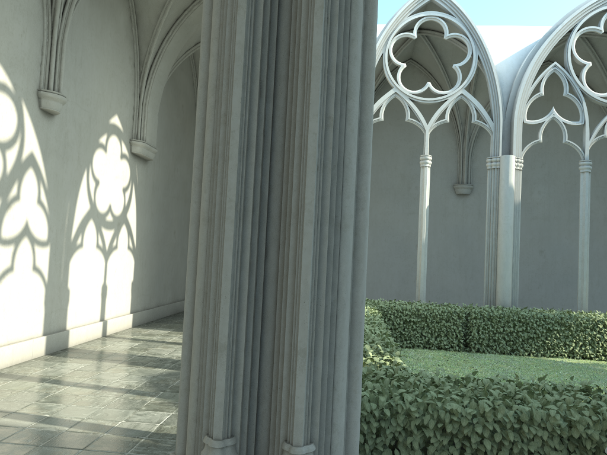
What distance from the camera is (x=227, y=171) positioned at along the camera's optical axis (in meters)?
2.78

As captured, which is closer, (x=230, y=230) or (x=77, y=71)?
(x=230, y=230)

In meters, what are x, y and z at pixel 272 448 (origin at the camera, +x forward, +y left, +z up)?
(2.82, 0.16, -1.19)

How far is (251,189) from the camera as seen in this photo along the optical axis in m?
2.82

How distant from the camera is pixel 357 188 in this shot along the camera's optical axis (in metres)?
2.99

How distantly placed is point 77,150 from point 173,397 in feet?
16.5

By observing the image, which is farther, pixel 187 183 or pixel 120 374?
pixel 187 183

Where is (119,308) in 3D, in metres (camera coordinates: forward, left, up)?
(11.07, 3.88, -1.72)

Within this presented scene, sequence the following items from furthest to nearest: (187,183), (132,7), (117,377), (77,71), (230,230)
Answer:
(187,183), (132,7), (77,71), (117,377), (230,230)

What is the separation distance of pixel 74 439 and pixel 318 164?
12.2 feet

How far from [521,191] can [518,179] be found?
4.48 m

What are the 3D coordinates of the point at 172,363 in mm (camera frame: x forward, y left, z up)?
(8131, 2031, -2104)

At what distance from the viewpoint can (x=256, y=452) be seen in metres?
2.86

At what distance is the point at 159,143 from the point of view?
12.9 m

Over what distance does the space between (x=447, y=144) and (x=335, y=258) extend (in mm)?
13550

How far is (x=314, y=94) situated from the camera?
8.99 feet

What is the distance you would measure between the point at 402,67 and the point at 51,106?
7167mm

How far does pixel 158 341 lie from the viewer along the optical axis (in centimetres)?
1000

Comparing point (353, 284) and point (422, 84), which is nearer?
point (353, 284)

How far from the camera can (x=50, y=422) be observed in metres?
5.18

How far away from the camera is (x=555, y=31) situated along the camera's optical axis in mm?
11184

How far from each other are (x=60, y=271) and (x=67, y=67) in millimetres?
3360

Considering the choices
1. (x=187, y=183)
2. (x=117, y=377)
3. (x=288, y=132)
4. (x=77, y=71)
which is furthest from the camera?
(x=187, y=183)
